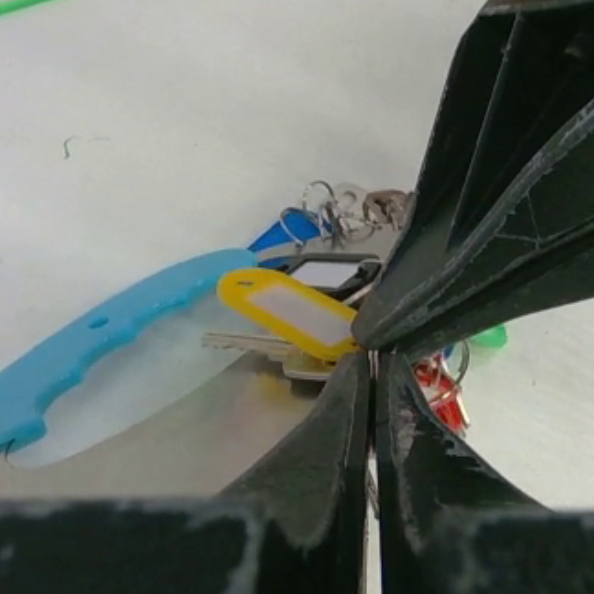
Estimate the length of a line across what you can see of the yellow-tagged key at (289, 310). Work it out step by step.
Real size ≈ 1.4 cm
Edge pixels: (276, 336), (304, 284)
Size in the image = √((304 - 276)² + (336 - 284)²) = 59 px
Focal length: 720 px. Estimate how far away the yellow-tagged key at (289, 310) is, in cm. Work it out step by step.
Distance = focal length · real size / size in the image = 720 · 1.4 / 59 = 17.1 cm
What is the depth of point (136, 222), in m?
0.261
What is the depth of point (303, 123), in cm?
30.3
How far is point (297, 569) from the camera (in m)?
0.041
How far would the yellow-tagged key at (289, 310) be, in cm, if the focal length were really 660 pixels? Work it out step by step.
Distance = focal length · real size / size in the image = 660 · 1.4 / 59 = 15.7 cm
